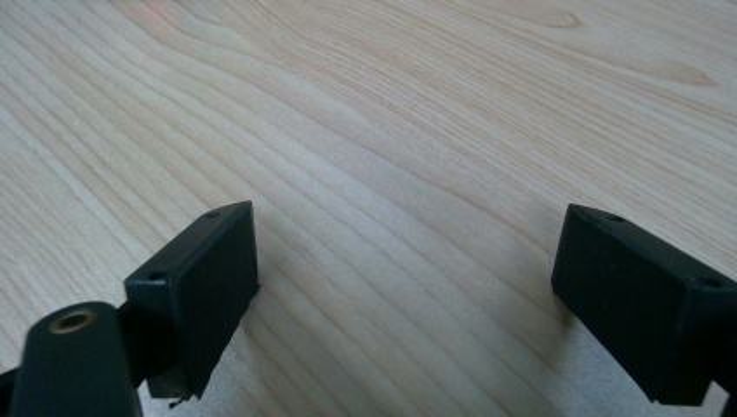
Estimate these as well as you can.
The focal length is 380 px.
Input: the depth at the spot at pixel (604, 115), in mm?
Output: About 127 millimeters.
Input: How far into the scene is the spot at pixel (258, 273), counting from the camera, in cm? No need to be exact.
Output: About 10 centimeters.
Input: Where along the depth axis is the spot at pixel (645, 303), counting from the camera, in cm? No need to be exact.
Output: About 7 centimeters.
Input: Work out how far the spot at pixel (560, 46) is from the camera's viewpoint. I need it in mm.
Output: About 143 millimeters.
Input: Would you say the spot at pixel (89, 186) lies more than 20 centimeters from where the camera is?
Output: No.
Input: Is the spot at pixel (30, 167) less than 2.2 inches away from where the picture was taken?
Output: No.
